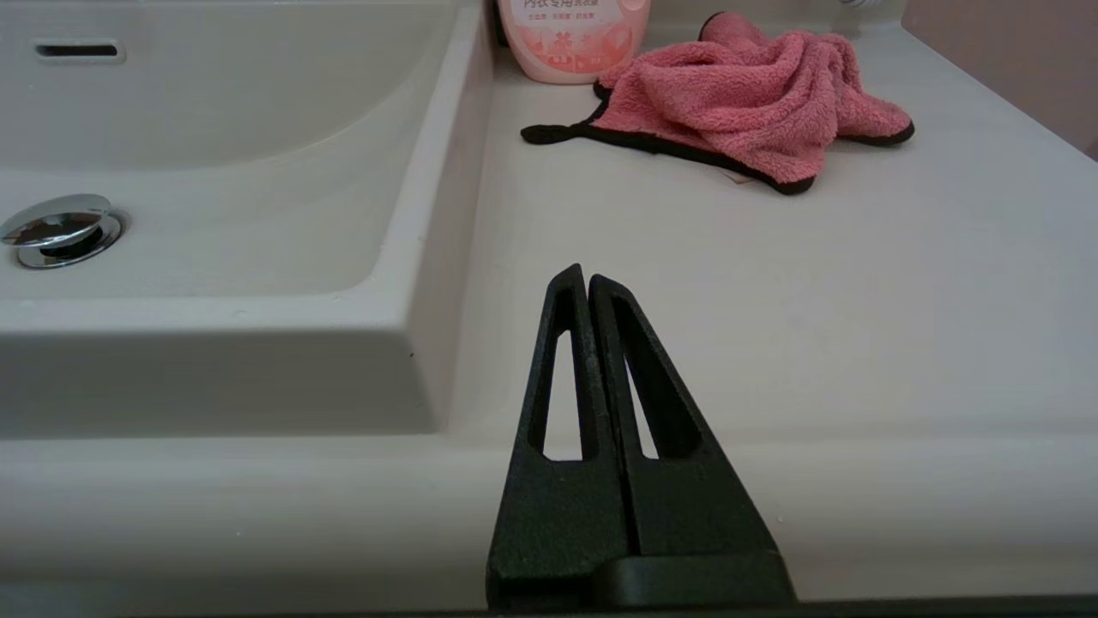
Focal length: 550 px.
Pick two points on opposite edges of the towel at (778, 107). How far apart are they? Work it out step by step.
True span ≈ 19.7 cm
Edge pixels: (607, 73), (912, 134)
Apparent span = √((912 − 607)² + (134 − 73)²) = 311 px
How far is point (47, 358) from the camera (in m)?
0.165
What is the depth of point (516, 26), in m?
0.385
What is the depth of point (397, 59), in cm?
39.7
